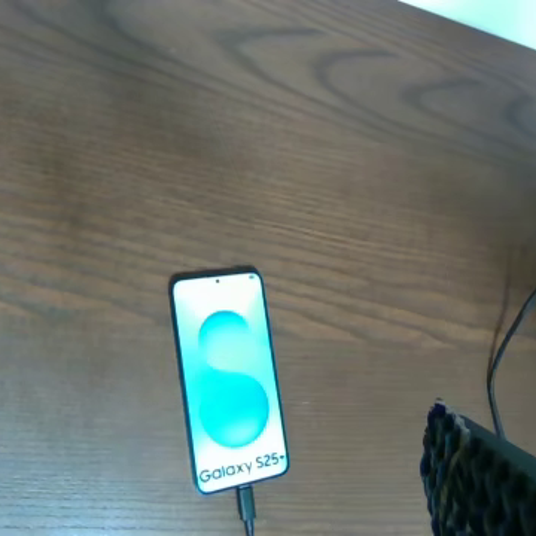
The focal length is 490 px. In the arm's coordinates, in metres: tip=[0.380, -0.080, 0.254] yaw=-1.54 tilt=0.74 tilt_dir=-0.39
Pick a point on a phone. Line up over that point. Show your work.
Phone: pixel (218, 298)
Where the gripper would land: (78, 387)
Offset right in the picture: about 0.098 m
Offset up in the picture: about 0.066 m
Picture right, in the arm's axes = (cos(yaw), sin(yaw)) = (cos(-1.54), sin(-1.54)) = (0.031, -1.000)
Picture up, in the arm's axes = (-sin(yaw), cos(yaw)) = (1.000, 0.031)
Move = offset right * picture right + offset up * picture up = 0.098 * (0.031, -1.000) + 0.066 * (1.000, 0.031) = (0.069, -0.096) m
Goal = tip + move = (0.380, -0.080) + (0.069, -0.096) = (0.449, -0.176) m
Distance to move = sqrt(0.069^2 + (-0.096)^2) = 0.118 m
Lined up before the move (within 0.02 m)? 0.118 >= 0.02, so no
